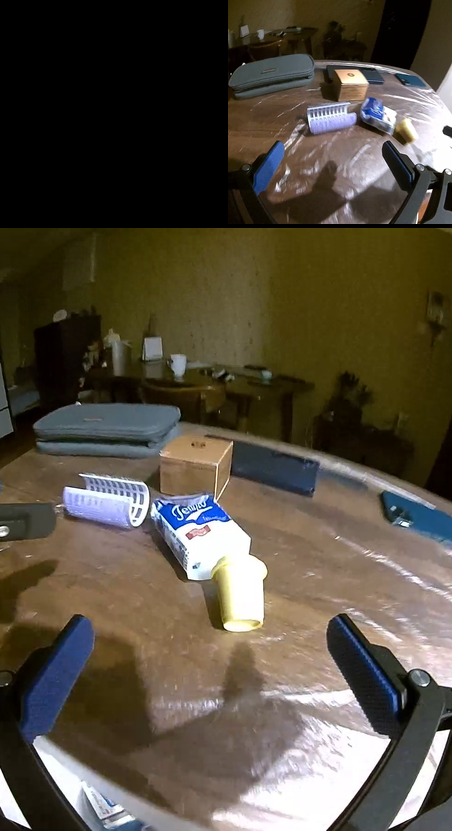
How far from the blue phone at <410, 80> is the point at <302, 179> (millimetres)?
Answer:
441 millimeters
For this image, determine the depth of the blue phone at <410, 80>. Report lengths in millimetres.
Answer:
372 millimeters
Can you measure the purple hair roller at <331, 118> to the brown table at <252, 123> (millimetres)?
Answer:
149 millimeters
